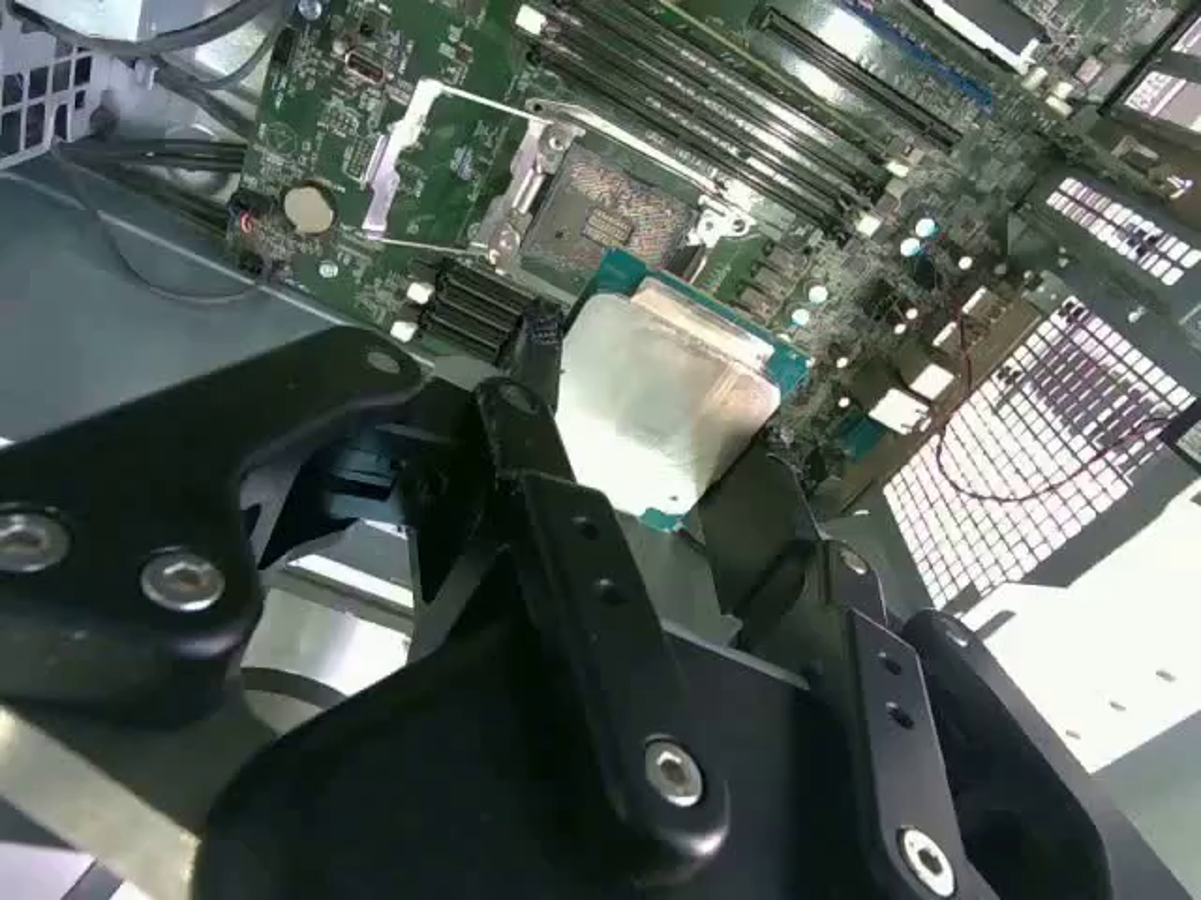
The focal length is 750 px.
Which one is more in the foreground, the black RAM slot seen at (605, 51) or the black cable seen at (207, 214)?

When the black RAM slot seen at (605, 51) and the black cable seen at (207, 214) are compared by distance to the camera, the closer is the black RAM slot.

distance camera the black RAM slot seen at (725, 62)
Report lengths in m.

The camera is separated from the black RAM slot seen at (725, 62) by 0.272 m.

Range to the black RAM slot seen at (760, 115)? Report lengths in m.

The distance between the lens and the black RAM slot seen at (760, 115) is 0.284 m.

